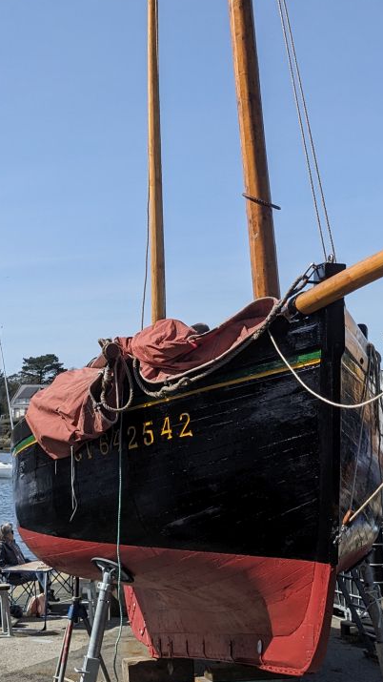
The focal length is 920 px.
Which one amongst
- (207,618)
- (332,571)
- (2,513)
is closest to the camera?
(332,571)

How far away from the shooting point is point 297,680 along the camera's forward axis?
6.81 meters

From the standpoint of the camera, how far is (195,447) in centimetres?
665

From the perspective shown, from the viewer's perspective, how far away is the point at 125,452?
727 centimetres

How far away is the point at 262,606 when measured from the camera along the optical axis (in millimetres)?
6535

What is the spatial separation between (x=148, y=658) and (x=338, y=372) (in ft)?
14.9

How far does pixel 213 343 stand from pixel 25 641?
6604 mm

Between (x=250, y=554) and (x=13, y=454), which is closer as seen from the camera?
(x=250, y=554)

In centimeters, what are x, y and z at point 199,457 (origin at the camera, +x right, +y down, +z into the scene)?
(6, 82, 663)

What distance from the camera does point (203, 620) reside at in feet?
24.0

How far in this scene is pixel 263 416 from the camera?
249 inches

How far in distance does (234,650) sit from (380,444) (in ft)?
9.01

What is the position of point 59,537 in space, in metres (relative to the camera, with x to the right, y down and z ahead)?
(-1.26, 1.86, 8.99)

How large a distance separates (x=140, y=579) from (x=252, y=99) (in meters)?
4.48

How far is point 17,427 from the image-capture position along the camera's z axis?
446 inches

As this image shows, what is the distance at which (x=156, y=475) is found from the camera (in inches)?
275

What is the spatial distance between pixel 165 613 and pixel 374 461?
223 cm

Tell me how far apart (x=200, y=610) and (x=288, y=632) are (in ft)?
3.58

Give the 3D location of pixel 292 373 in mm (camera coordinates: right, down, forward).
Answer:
(671, 209, 6136)

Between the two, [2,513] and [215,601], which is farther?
[2,513]

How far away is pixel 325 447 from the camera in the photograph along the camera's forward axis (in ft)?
20.1

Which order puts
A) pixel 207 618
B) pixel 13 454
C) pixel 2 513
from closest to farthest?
pixel 207 618 → pixel 13 454 → pixel 2 513

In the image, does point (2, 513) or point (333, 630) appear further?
point (2, 513)
